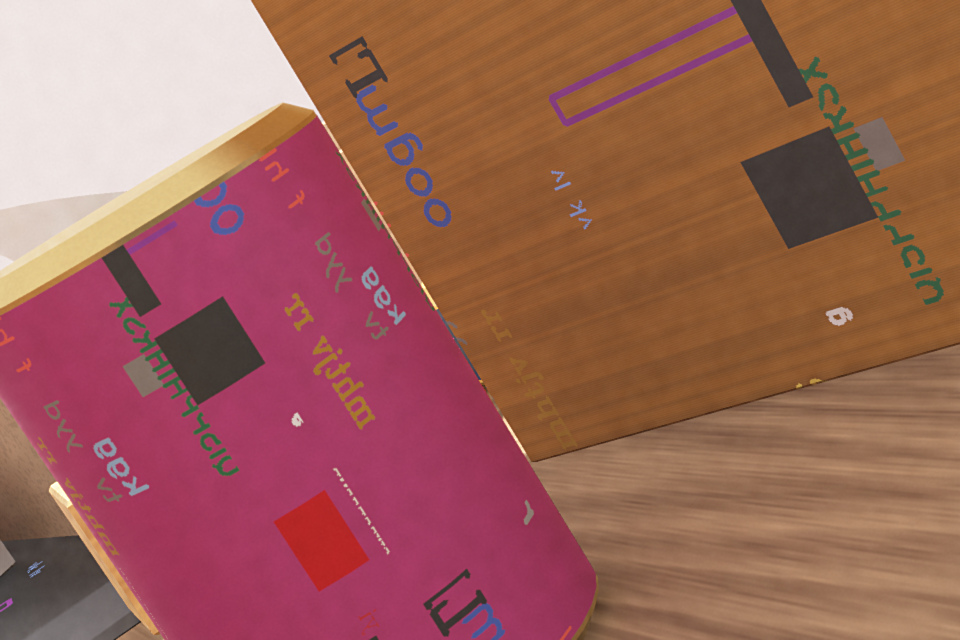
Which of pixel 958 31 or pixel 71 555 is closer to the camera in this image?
pixel 958 31

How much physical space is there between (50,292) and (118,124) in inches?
120.88

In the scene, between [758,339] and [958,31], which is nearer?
[958,31]

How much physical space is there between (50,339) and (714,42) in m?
0.142

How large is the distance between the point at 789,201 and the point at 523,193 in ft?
0.210

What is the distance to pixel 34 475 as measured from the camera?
0.637 meters

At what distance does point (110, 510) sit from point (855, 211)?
155 millimetres

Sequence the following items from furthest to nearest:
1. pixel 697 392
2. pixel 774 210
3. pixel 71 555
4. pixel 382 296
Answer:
pixel 71 555 → pixel 697 392 → pixel 774 210 → pixel 382 296

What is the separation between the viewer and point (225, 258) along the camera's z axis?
0.265 meters

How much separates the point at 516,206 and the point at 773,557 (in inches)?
4.55

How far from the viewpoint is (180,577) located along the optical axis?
0.915ft

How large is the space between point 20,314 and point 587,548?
0.430 feet

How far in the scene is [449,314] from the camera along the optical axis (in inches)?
15.83

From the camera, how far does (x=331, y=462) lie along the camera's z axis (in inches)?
10.70

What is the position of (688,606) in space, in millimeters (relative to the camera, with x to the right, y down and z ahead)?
(37, 50, 292)

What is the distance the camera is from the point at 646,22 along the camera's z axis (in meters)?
0.333

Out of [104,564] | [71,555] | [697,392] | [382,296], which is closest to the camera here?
[382,296]

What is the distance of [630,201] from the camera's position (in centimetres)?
35.7

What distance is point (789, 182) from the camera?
0.334 meters

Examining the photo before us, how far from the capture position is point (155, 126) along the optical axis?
3.279m

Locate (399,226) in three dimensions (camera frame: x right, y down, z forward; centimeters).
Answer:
(-1.9, -2.2, 39.7)

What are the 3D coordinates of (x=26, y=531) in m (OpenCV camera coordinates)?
(-0.187, 0.087, 0.686)

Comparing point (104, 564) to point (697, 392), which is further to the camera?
point (104, 564)
